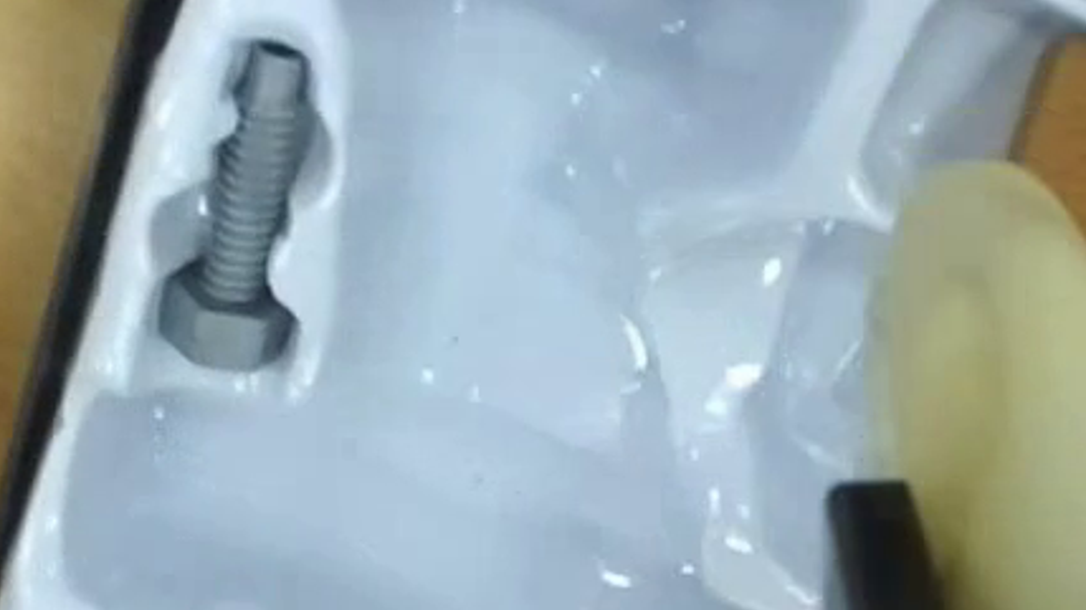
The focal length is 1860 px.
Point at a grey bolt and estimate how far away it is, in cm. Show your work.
Location: (218, 310)
Opposite edges: (221, 369), (251, 46)
Apparent span = sqrt((251 - 221)^2 + (369 - 46)^2) = 324 px
Real span ≈ 5.0 cm
Distance from the camera = focal length * real span / apparent span = 1860 * 5.0 / 324 = 28.7 cm
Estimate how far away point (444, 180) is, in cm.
28.5
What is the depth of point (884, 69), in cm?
26.4
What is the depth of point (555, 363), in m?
0.301
